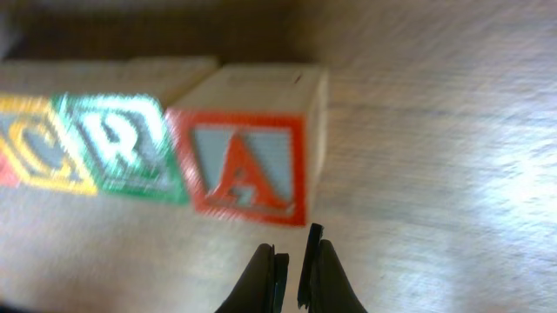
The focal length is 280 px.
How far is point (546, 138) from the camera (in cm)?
7.1
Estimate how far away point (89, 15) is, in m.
0.085
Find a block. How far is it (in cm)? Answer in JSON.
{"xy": [246, 122], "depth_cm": 5.4}
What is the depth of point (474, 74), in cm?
6.7
